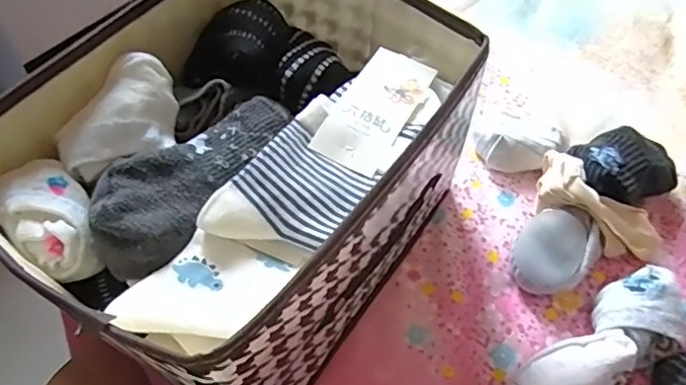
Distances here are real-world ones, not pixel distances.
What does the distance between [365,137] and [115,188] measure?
0.473ft

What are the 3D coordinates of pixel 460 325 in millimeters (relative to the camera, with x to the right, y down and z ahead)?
(85, 96, 405)

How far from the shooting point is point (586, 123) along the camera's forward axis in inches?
20.77

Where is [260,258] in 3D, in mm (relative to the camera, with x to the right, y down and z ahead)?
(-44, 35, 296)

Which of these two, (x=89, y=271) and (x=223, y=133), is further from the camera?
(x=223, y=133)

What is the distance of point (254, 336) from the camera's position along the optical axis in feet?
0.794

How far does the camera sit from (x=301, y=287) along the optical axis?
0.834 feet

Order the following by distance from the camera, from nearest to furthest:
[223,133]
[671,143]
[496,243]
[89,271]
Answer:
[89,271]
[223,133]
[496,243]
[671,143]

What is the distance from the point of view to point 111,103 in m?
0.342

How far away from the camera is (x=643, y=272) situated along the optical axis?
0.391 meters

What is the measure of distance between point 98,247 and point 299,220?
0.372 ft

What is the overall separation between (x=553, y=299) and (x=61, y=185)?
34.2 cm

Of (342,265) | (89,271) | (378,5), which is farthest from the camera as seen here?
(378,5)

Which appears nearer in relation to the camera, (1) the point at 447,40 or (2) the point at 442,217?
(1) the point at 447,40

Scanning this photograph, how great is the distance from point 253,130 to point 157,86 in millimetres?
67

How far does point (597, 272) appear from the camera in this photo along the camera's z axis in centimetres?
43.1

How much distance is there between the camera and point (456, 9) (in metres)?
0.616

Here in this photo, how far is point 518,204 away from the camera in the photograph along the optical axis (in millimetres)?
467

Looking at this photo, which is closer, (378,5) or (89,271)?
(89,271)

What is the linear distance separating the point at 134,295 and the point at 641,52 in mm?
565

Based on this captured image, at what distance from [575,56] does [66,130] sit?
492 mm

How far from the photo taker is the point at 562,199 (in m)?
0.416

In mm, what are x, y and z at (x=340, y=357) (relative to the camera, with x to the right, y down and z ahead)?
(-2, 115, 387)
